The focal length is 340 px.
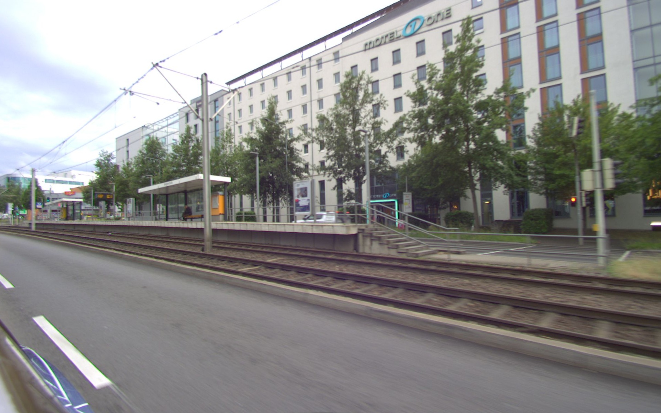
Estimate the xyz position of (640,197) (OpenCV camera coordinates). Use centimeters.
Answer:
(2347, -60, 2560)

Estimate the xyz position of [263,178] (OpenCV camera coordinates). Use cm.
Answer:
(-659, -279, 3654)

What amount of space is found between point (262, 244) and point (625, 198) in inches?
1080

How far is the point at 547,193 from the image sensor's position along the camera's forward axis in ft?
83.4

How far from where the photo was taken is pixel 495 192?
104ft

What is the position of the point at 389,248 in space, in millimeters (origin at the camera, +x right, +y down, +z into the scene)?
(2432, 1582, 12955)

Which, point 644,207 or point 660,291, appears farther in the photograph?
point 644,207

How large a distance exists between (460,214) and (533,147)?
8758 millimetres

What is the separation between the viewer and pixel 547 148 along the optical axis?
29.3m

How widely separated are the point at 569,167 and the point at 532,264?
19.3m

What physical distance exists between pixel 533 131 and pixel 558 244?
45.5ft

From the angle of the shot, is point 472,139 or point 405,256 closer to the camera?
point 405,256

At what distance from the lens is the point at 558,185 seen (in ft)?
77.9

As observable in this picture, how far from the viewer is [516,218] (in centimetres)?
3071

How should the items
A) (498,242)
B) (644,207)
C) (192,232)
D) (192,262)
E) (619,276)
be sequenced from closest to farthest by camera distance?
(619,276) → (192,262) → (498,242) → (192,232) → (644,207)

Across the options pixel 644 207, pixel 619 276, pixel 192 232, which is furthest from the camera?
pixel 644 207

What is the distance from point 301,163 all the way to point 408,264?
30651mm

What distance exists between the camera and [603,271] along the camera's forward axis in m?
8.91

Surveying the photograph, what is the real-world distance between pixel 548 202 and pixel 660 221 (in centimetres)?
700

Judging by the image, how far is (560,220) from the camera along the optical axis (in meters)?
28.7

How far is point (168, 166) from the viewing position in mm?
51966

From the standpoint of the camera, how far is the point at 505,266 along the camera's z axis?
33.4ft

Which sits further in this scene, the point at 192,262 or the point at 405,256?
the point at 405,256
